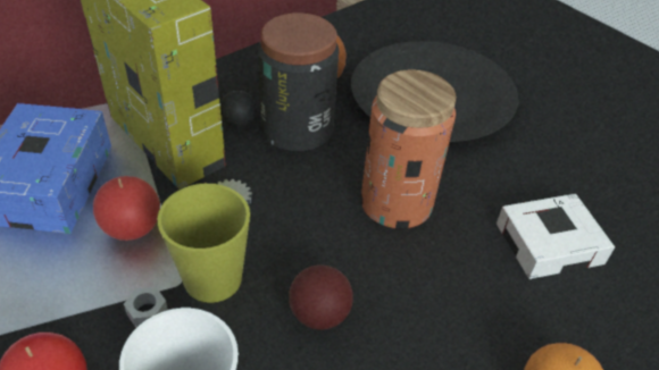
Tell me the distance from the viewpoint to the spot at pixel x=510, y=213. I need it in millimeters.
Approx. 650 millimeters.

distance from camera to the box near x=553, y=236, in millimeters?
Approx. 632 millimeters.

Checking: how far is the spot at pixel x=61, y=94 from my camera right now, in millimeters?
Approx. 1138 millimeters.

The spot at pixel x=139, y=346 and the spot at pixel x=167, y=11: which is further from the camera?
The spot at pixel x=167, y=11.

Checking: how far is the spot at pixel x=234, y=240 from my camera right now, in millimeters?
Approx. 528 millimeters.

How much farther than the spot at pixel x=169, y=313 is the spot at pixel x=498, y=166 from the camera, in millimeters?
Approx. 256 millimeters.

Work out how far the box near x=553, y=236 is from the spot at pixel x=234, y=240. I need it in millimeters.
Approx. 313 millimeters.

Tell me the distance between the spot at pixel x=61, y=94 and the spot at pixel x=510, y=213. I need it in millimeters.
Approx. 843 millimeters.

